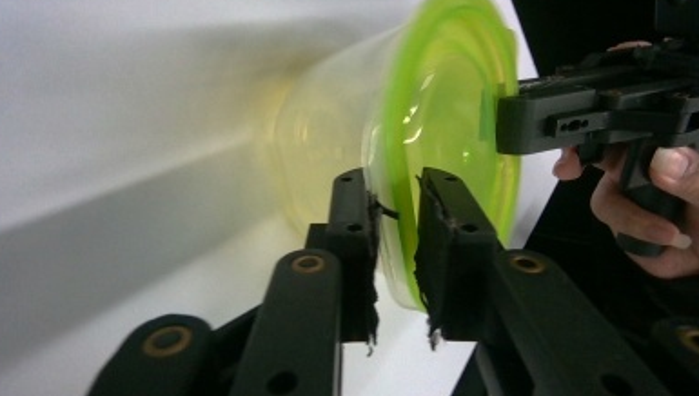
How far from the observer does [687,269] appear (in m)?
0.233

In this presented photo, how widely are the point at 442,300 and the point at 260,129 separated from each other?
0.102 m

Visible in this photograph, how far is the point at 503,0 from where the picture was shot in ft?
1.313

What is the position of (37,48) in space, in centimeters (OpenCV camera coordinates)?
(-8.2, -4.0, 10.3)

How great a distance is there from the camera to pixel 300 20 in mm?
179

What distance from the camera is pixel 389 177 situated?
10.1 centimetres

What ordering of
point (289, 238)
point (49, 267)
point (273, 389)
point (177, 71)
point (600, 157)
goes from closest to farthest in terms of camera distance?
1. point (273, 389)
2. point (49, 267)
3. point (177, 71)
4. point (289, 238)
5. point (600, 157)

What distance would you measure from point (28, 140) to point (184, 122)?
42 millimetres

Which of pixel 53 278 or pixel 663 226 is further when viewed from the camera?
pixel 663 226

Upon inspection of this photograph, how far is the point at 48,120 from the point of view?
102mm

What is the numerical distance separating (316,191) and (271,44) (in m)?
0.065

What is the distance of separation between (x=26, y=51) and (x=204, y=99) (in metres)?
0.048

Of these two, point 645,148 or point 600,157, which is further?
point 600,157

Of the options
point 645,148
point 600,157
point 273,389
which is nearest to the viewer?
point 273,389

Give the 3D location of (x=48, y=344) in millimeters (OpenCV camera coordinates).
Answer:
(-72, 35, 95)

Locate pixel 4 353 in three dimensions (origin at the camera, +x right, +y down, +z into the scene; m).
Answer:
(-0.077, 0.035, 0.089)

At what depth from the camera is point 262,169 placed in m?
0.149

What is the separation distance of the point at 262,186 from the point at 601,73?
168 mm

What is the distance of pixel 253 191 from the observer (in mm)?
144

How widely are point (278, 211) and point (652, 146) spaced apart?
0.561ft

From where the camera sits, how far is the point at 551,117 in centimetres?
15.8

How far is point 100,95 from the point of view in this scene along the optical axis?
11.2 cm

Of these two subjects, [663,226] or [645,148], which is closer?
[645,148]
